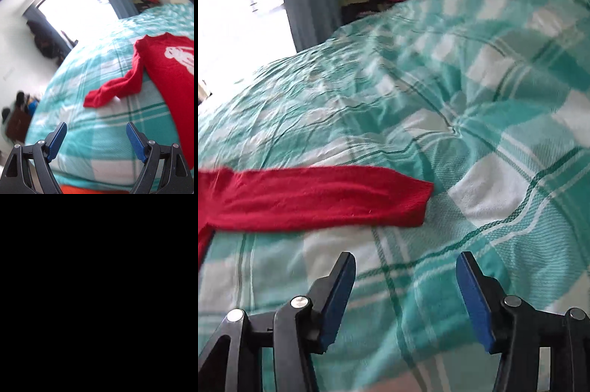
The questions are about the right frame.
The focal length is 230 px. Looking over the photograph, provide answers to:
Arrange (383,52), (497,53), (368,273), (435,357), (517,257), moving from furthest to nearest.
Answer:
1. (383,52)
2. (497,53)
3. (368,273)
4. (517,257)
5. (435,357)

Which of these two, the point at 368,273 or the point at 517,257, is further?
the point at 368,273

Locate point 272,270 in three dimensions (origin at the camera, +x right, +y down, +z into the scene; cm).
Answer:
(-13.5, 8.1, 22.1)

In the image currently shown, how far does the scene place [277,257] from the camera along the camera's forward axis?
231 mm

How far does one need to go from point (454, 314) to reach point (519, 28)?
45.7 centimetres

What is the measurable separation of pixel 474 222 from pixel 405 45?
2.057 ft

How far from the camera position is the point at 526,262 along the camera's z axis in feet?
0.529

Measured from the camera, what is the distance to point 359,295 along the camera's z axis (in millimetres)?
183

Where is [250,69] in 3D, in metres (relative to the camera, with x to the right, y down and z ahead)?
(-1.751, -1.521, 2.081)

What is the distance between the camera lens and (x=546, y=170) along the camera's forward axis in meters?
0.186

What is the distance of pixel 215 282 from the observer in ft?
0.698

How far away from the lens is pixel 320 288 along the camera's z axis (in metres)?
0.085

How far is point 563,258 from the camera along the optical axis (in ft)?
0.469

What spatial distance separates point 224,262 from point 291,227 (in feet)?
0.382

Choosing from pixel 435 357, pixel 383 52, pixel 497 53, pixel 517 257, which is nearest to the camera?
pixel 435 357

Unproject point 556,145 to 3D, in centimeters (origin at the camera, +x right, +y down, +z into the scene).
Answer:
(17.0, -5.4, 19.6)

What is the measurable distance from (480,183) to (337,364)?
228mm

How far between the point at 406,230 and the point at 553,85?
285 mm

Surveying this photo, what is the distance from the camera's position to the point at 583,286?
134 millimetres

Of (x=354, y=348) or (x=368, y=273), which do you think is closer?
(x=354, y=348)

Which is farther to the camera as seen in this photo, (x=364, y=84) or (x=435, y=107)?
(x=364, y=84)

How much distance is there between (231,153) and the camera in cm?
44.5

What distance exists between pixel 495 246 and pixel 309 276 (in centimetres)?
17.6
